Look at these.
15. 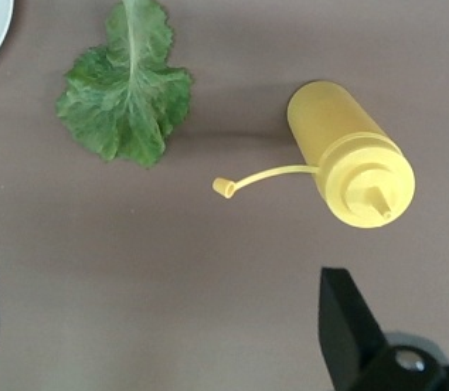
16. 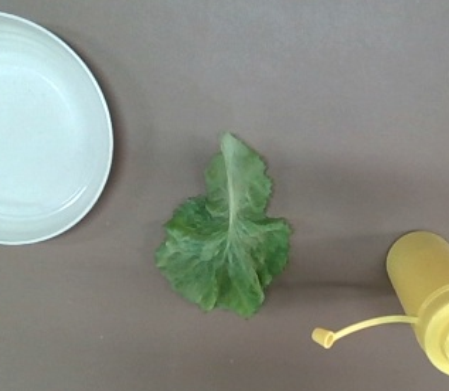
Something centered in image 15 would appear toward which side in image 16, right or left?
right
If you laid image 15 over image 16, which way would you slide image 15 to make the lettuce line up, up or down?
down
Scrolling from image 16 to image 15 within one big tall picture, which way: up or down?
down
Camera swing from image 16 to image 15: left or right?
right
